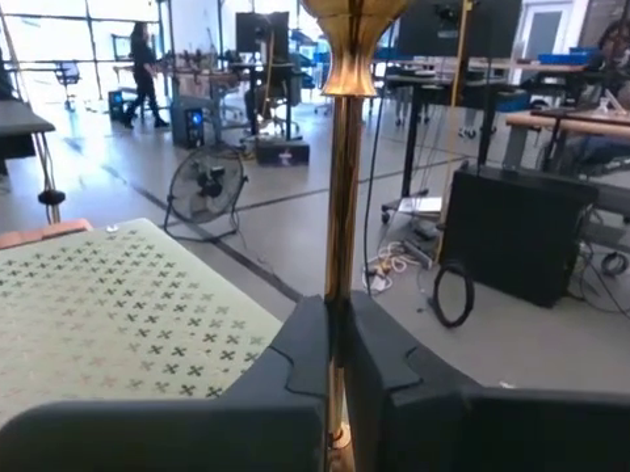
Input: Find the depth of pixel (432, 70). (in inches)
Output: 101.4 in.
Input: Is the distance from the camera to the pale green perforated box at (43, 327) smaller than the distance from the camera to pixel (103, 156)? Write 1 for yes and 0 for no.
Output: 1
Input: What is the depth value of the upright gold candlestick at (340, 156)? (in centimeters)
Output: 9.2 cm.
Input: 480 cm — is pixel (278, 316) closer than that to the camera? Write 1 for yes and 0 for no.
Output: 1
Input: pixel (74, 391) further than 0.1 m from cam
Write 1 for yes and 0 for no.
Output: 1
